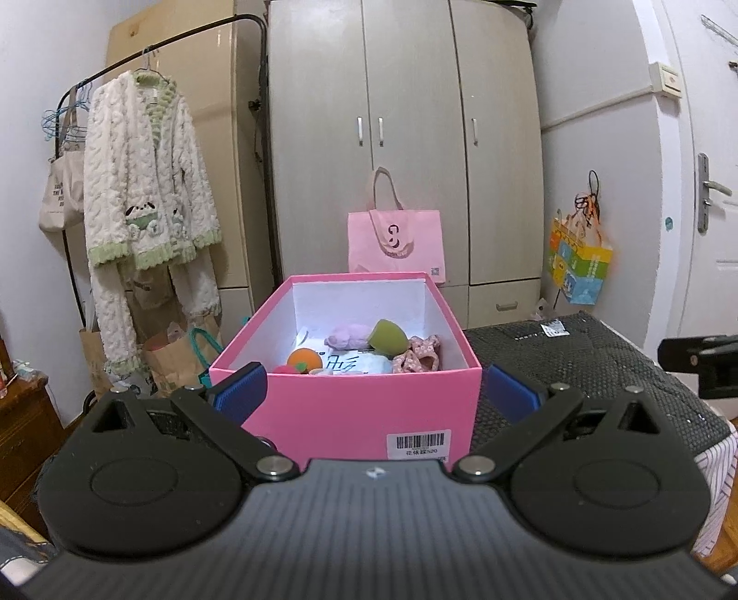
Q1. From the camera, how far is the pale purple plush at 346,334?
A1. Approx. 17.2in

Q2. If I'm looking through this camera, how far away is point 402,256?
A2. Approx. 44.2in

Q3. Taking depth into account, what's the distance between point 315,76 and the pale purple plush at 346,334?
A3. Approx. 40.7in

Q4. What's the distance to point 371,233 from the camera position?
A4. Approx. 44.8in

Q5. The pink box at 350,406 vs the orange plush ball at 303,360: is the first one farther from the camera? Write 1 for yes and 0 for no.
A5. 0

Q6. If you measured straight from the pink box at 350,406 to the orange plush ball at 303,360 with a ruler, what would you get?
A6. Approx. 6.2in

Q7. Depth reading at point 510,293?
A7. Approx. 53.3in

